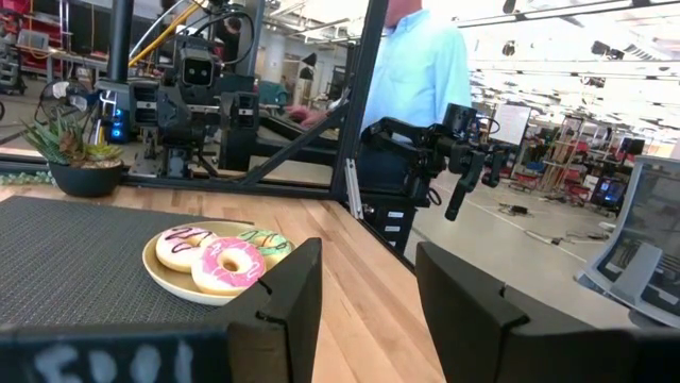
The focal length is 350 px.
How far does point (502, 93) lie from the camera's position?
173.76 inches

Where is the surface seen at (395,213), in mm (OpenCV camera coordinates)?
(130, 46, 848)

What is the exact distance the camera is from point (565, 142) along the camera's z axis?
167.97 inches

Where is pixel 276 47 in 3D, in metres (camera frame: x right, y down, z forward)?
(-0.738, -1.641, 3.819)

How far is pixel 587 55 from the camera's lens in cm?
397.8

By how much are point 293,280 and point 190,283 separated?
13.12 inches

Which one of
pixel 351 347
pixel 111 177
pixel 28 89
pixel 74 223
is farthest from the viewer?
pixel 28 89

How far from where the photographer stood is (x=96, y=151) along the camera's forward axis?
1.793ft

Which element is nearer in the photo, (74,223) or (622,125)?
(74,223)

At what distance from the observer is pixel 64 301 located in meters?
0.31

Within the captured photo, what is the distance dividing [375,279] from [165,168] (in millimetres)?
450

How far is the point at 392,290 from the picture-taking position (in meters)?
0.47

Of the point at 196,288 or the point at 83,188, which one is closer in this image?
the point at 196,288

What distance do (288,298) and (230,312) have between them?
0.037 ft

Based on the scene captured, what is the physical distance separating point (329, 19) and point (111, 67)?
10.720ft

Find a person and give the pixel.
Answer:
(419, 64)

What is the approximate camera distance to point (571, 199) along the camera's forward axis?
14.192 feet

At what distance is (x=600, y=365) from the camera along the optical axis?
42mm
